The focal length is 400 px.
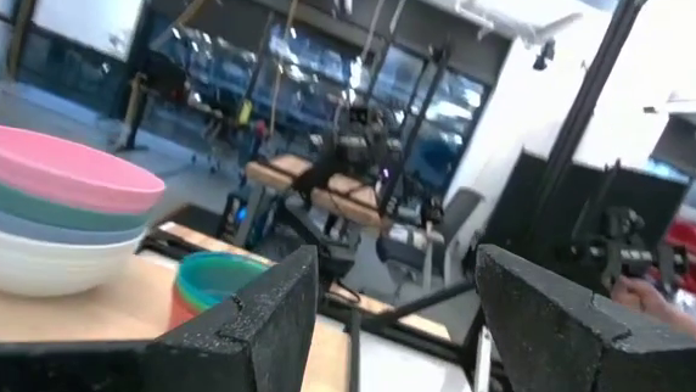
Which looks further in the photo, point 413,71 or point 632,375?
point 413,71

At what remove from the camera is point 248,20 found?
4650 millimetres

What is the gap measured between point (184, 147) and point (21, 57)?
2053 millimetres

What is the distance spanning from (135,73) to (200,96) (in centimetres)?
81.1

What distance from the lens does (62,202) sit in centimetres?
31.2

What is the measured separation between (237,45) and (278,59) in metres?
0.489

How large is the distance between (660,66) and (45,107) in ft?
21.608

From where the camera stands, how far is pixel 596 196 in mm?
2955

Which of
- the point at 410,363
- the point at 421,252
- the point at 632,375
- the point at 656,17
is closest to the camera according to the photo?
the point at 632,375

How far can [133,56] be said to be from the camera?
4639mm

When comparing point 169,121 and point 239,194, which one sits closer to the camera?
point 239,194

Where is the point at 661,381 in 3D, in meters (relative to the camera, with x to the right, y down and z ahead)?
(0.039, 0.023, 0.048)

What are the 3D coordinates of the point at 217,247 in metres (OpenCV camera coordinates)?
(-0.313, 0.124, 0.960)

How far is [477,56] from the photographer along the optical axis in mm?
4806

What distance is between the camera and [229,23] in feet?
15.247

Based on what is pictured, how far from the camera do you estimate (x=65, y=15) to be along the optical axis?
4.575m

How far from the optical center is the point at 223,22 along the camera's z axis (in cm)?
464.2

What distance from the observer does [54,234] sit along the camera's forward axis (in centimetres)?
31.7

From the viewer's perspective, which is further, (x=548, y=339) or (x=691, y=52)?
(x=691, y=52)

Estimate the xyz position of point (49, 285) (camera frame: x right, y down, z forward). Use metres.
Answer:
(-0.253, 0.076, 0.341)

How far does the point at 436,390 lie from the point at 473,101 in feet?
15.228

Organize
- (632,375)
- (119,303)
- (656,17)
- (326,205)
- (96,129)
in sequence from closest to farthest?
(632,375), (119,303), (326,205), (656,17), (96,129)

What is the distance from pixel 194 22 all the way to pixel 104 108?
1.478 m
